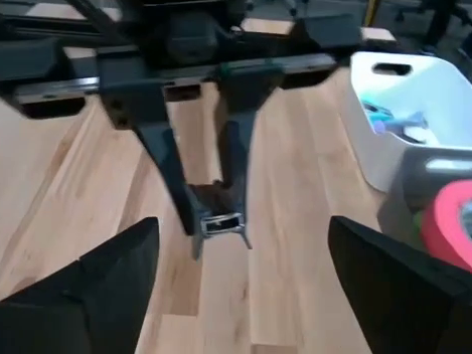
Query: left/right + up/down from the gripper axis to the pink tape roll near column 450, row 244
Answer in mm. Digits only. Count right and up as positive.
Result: 165, -81
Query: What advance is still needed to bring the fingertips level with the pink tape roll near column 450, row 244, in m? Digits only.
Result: 0.114
